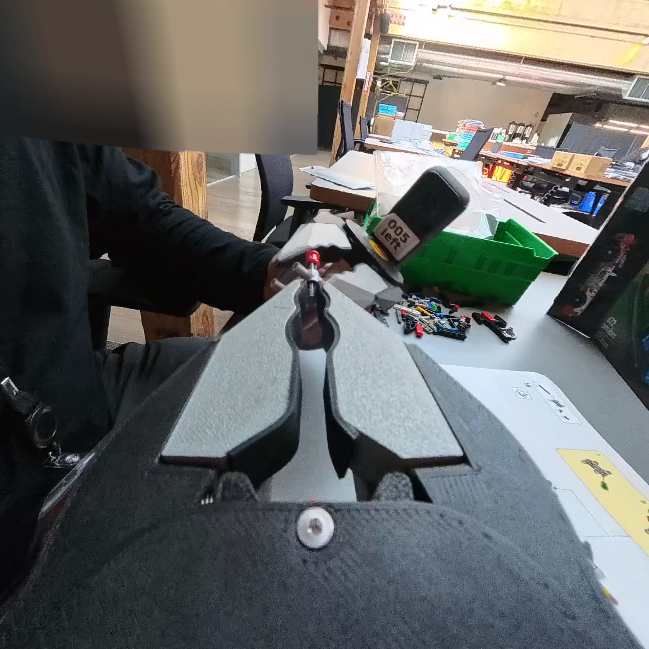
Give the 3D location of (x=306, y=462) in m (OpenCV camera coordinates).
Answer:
(-0.014, 0.106, 0.247)

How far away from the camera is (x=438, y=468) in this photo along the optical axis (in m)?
0.065

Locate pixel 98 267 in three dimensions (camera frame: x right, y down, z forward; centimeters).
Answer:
(-30.9, -8.0, 41.1)

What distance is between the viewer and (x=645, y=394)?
0.382m

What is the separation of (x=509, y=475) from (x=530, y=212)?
1.094 meters

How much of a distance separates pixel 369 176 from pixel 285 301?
99.2 cm

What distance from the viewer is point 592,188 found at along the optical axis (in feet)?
8.838

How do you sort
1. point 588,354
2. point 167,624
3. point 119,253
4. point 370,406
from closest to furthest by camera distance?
point 167,624 < point 370,406 < point 119,253 < point 588,354

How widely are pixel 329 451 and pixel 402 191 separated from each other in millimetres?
487

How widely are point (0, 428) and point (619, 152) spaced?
18.067 ft

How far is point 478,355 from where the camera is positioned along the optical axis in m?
0.406

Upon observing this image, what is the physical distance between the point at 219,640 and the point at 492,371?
0.405 meters

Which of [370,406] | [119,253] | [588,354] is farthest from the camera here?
[588,354]

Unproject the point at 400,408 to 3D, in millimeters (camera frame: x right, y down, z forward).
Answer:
(18, 20, 76)

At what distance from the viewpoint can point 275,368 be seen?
8.6 centimetres

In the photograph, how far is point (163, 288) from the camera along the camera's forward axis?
1.313 ft

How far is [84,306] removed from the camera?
29.4cm

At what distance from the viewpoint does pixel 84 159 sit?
314mm

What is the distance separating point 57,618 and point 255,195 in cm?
400.5

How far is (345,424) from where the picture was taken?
0.072m

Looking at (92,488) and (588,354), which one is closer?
(92,488)

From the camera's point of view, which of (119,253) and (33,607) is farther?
(119,253)

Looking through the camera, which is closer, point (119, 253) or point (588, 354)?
point (119, 253)
